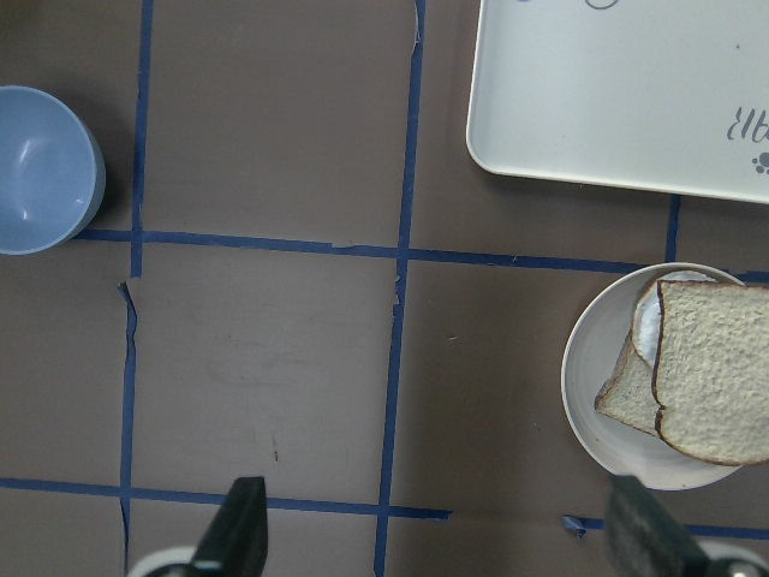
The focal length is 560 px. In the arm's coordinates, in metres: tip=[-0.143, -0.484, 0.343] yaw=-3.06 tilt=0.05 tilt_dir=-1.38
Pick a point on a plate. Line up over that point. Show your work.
Plate: at (623, 450)
Where the gripper would land: (404, 333)
Offset right in the image ≈ 0.198 m
Offset up in the image ≈ -0.107 m
Image right, in the arm's axes = (cos(yaw), sin(yaw)) = (cos(-3.06), sin(-3.06)) = (-0.997, -0.082)
Image up, in the arm's axes = (-sin(yaw), cos(yaw)) = (0.082, -0.997)
Move = offset right × image right + offset up × image up = 0.198 × (-0.997, -0.082) + (-0.107) × (0.082, -0.997) = (-0.206, 0.090) m
New position = tip + move = (-0.143, -0.484) + (-0.206, 0.090) = (-0.349, -0.394) m
Distance to move = √((-0.206)² + 0.090²) = 0.225 m
Already lined up (within 0.02 m)? 0.225 ≥ 0.02, so no
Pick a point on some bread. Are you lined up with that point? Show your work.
Bread: at (711, 367)
Where the gripper would land: (404, 333)
Offset right in the image ≈ 0.250 m
Offset up in the image ≈ -0.022 m
Image right, in the arm's axes = (cos(yaw), sin(yaw)) = (cos(-3.06), sin(-3.06)) = (-0.997, -0.082)
Image up, in the arm's axes = (-sin(yaw), cos(yaw)) = (0.082, -0.997)
Move = offset right × image right + offset up × image up = 0.250 × (-0.997, -0.082) + (-0.022) × (0.082, -0.997) = (-0.251, 0.001) m
New position = tip + move = (-0.143, -0.484) + (-0.251, 0.001) = (-0.394, -0.483) m
Distance to move = √((-0.251)² + 0.001²) = 0.251 m
Lined up (within 0.02 m)? 0.251 ≥ 0.02, so no
